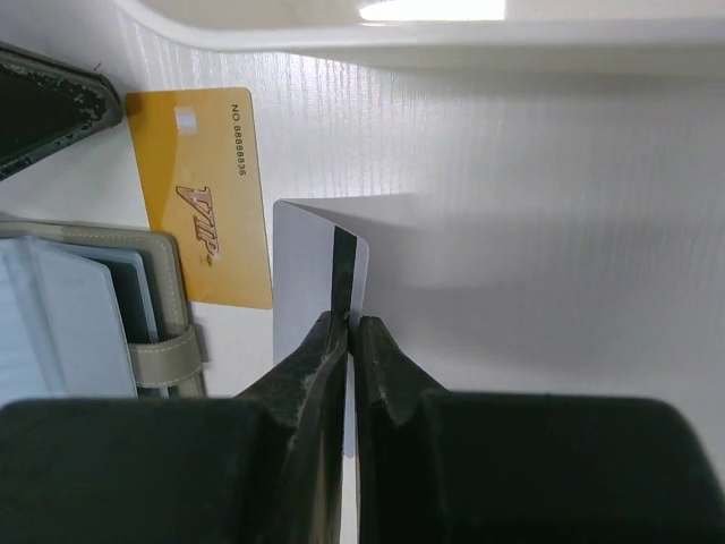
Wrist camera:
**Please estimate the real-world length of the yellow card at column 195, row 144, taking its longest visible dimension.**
8.4 centimeters.

